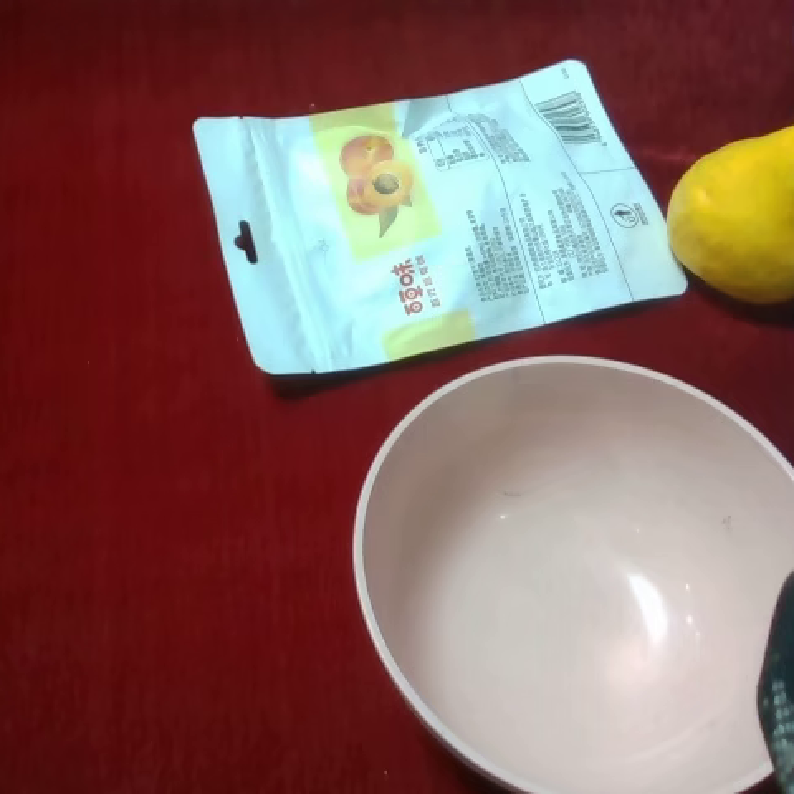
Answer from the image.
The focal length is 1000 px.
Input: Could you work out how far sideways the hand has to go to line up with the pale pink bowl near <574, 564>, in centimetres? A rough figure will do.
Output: Around 9 centimetres right.
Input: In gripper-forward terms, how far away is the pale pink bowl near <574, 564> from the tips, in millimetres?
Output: Approx. 218 millimetres.
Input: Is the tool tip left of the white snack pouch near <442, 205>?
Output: Yes.
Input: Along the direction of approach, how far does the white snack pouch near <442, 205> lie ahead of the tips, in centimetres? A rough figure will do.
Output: 34 centimetres or so.
